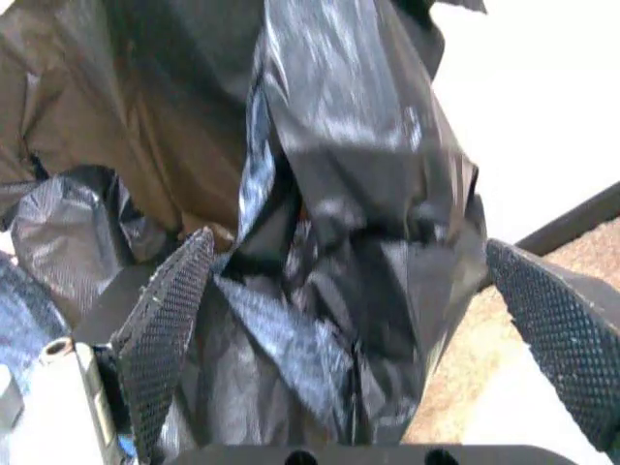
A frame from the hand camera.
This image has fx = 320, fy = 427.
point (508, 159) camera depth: 42.7 cm.
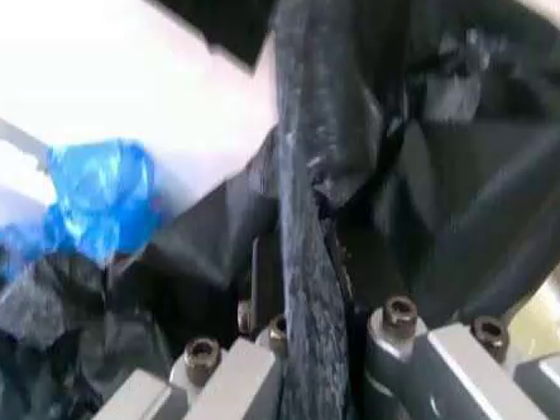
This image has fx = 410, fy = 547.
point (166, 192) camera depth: 86.3 cm.
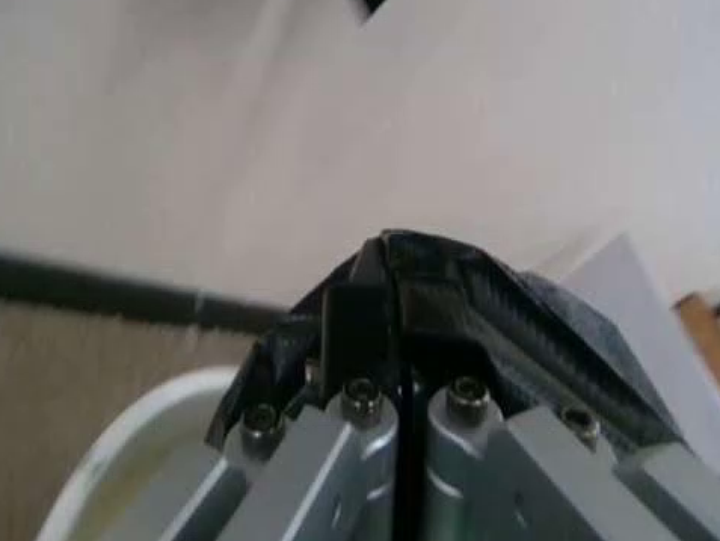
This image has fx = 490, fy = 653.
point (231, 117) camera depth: 45.9 cm.
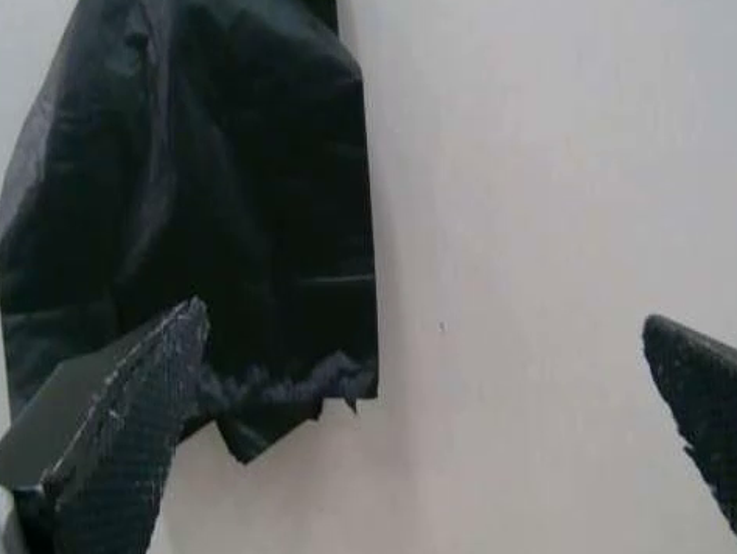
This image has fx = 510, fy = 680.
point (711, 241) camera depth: 48.6 cm.
